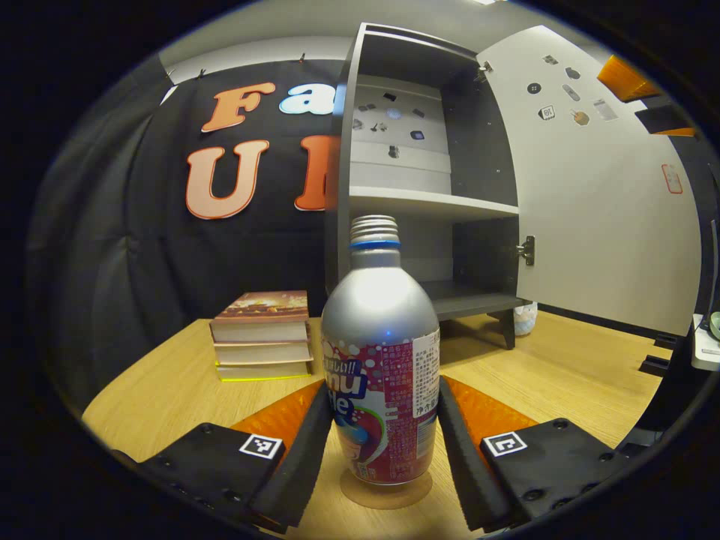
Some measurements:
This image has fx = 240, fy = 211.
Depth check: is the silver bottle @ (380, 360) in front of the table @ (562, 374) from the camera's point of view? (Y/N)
Y
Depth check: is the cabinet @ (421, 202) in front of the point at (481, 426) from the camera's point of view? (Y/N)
N
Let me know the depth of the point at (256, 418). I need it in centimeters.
Approximately 9.0 centimeters
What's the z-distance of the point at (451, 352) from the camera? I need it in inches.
Approximately 17.9 inches
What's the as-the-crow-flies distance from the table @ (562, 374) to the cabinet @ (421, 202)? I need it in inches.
Approximately 17.4 inches
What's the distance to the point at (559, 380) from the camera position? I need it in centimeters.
Approximately 26.5 centimeters
